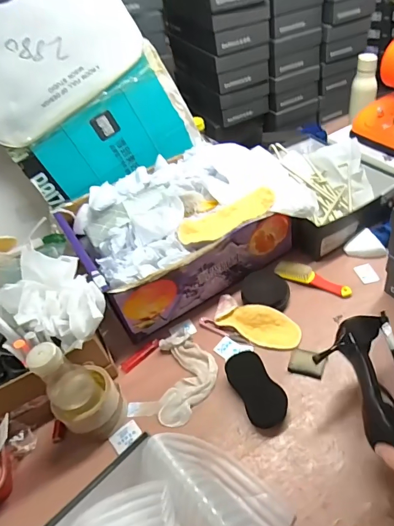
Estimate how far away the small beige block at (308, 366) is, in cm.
66.9
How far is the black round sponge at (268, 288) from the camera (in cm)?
77.1
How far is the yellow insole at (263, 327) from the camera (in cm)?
71.9
